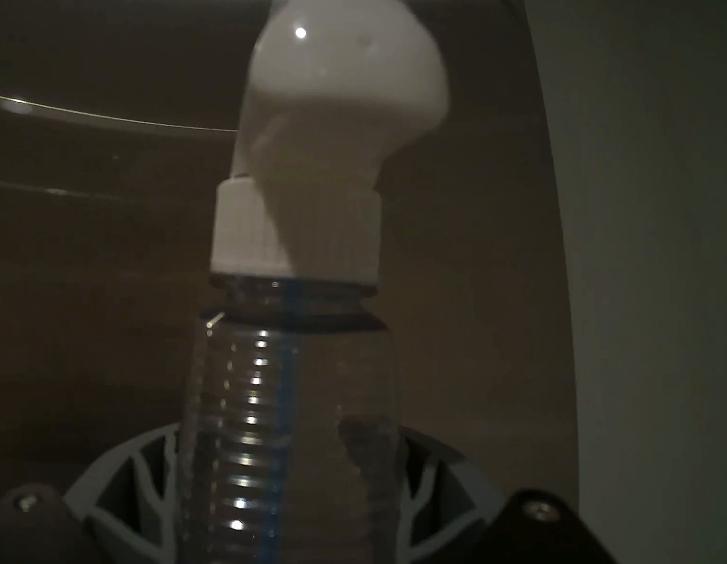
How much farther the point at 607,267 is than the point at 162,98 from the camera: 187 mm.
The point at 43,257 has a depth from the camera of 148 mm.
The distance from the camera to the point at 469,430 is 216 mm.
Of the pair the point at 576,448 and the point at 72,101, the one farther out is the point at 576,448.
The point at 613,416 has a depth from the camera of 344 mm.
